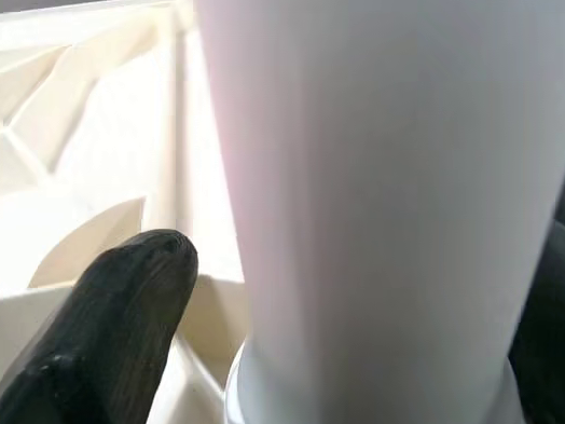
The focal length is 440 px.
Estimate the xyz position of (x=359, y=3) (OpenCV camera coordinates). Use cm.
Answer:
(0.6, -1.7, 3.5)

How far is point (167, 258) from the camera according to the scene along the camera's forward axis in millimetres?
81

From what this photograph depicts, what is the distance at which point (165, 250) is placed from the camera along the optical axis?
0.082 metres

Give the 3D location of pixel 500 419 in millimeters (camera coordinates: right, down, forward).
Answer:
(34, 32, 69)

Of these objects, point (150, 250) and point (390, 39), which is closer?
point (390, 39)

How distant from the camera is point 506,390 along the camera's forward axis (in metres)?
0.069

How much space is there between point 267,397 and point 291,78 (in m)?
0.051

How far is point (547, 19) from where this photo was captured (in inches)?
1.53

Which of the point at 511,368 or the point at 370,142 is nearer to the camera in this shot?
the point at 370,142

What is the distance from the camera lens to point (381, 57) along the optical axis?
38mm

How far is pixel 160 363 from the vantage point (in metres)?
0.075

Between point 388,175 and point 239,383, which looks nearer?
point 388,175

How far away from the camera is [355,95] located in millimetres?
39

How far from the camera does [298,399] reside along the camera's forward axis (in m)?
0.065

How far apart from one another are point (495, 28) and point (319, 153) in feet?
0.062

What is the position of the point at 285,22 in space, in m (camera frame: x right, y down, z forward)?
(0.000, -0.017, 0.037)

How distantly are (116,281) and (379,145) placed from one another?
0.161 feet

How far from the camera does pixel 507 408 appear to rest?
69mm

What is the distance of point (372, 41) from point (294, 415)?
54 millimetres
